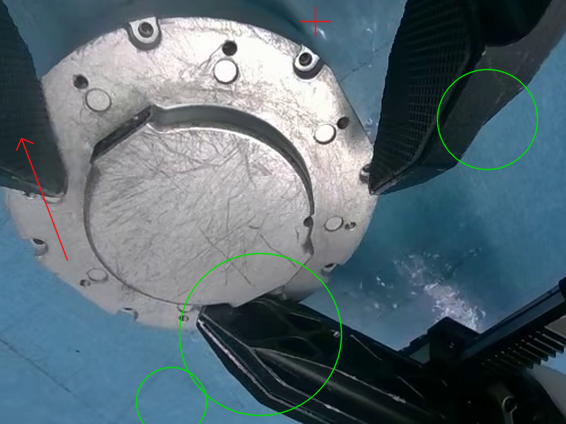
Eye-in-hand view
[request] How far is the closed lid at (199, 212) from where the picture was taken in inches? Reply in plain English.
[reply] The estimated depth of the closed lid at (199, 212) from the camera is 4.3 inches.
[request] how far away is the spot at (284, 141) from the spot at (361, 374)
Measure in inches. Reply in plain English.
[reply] distance from the spot at (361, 374) to the spot at (284, 141) is roughly 2.8 inches
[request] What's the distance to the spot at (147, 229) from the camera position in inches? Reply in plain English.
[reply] The distance between the lens and the spot at (147, 229) is 4.3 inches.
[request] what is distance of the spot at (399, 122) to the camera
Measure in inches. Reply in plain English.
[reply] The spot at (399, 122) has a depth from the camera of 3.4 inches.
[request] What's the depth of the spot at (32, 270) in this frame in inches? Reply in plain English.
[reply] The camera sees the spot at (32, 270) at a depth of 6.5 inches.
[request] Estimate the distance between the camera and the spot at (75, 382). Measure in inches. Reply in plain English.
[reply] The range from the camera to the spot at (75, 382) is 8.0 inches.
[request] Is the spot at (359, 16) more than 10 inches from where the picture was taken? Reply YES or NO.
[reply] NO
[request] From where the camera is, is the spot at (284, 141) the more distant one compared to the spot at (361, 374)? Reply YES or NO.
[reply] NO
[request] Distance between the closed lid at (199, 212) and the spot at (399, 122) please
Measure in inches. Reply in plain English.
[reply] The segment joining the closed lid at (199, 212) and the spot at (399, 122) has a length of 2.0 inches.
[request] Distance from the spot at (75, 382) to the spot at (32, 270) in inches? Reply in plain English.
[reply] The distance separating the spot at (32, 270) and the spot at (75, 382) is roughly 2.7 inches.
